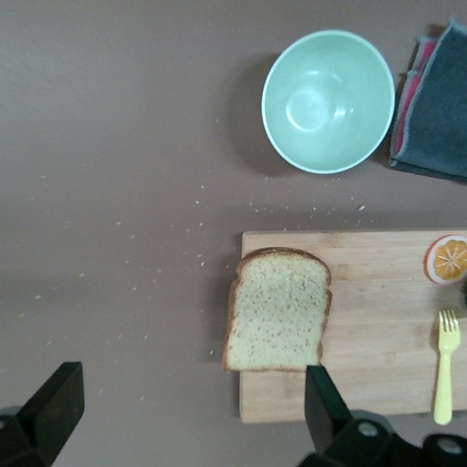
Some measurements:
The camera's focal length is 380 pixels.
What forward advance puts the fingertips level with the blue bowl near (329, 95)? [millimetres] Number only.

223

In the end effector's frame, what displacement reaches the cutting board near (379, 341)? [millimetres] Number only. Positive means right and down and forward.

[199, 96, 268]

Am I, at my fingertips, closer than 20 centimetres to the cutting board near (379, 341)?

no

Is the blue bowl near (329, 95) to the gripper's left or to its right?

right

